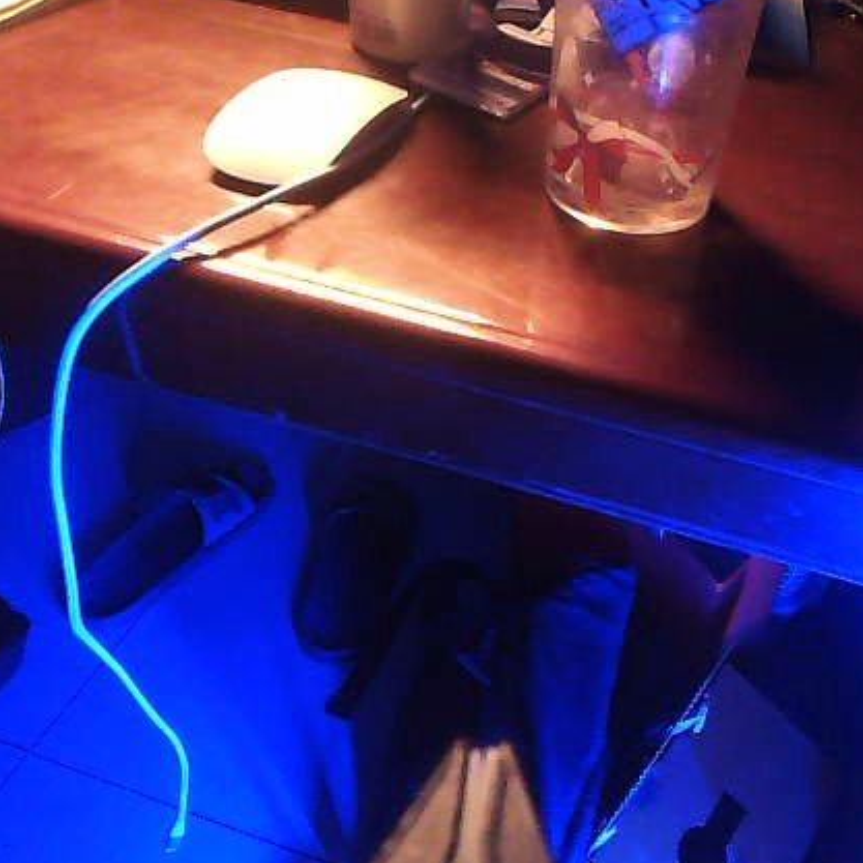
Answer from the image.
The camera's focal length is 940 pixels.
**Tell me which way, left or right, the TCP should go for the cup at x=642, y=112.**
right

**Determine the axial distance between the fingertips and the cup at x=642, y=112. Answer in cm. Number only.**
30.0

